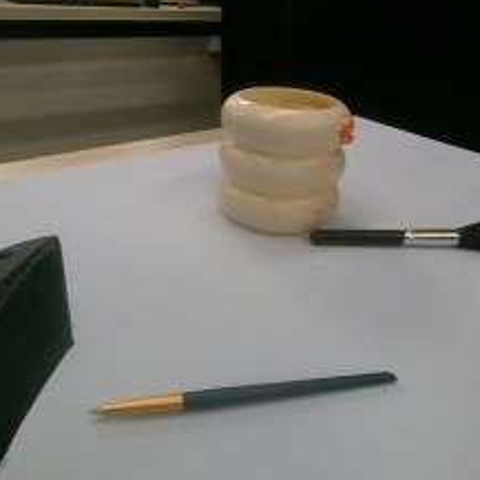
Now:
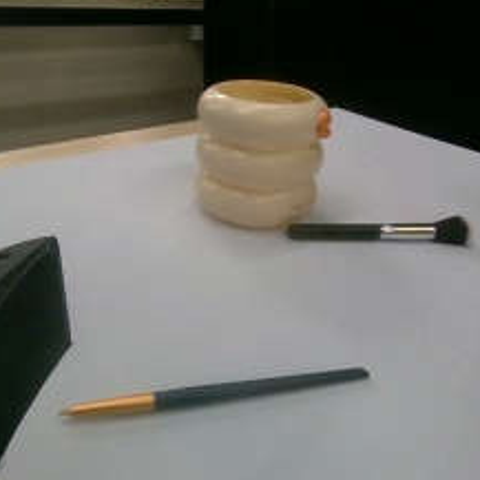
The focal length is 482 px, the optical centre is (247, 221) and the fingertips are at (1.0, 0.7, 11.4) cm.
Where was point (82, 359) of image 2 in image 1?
[91, 359]
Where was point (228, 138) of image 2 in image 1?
[252, 143]
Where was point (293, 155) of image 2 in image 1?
[315, 161]
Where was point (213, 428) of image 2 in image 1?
[241, 429]
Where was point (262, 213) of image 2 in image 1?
[284, 218]
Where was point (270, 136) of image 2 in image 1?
[294, 141]
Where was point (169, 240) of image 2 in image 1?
[189, 244]
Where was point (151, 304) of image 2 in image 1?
[174, 306]
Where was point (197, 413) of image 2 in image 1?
[225, 414]
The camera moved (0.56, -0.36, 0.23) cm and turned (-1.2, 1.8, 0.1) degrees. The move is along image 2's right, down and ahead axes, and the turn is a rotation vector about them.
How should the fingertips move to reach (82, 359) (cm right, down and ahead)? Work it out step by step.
In image 1: (91, 359)
Lens distortion: small
Without the rotation = (91, 359) rotated by (1.2, -1.8, -0.1) degrees = (75, 350)
Parallax in y = 350 - 359 = -9 px, too small to triangulate
Depth ≈ 24.3 cm
Right of the camera = (x - centre x) * depth / focal length = (82 - 247) * 24.3 / 482 = -8.3 cm
Down from the camera = (y - centre y) * depth / focal length = (359 - 221) * 24.3 / 482 = 7.0 cm
Offset = (right, down, depth) - fingertips = (-8.3, 7.0, 24.3) - (1.0, 0.7, 11.4) = (-9.3, 6.3, 12.9) cm
Between the fingers? no
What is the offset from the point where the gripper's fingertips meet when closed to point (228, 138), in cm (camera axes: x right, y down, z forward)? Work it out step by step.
In image 1: (252, 143)
Lens distortion: small
Without the rotation = (252, 143) rotated by (1.2, -1.8, -0.1) degrees = (237, 133)
Parallax in x = 237 - 228 = 9 px, too small to triangulate
Depth ≈ 35.2 cm
Right of the camera = (x - centre x) * depth / focal length = (228 - 247) * 35.2 / 482 = -1.4 cm
Down from the camera = (y - centre y) * depth / focal length = (138 - 221) * 35.2 / 482 = -6.1 cm
Offset = (right, down, depth) - fingertips = (-1.4, -6.1, 35.2) - (1.0, 0.7, 11.4) = (-2.4, -6.8, 23.8) cm
Between the fingers? no
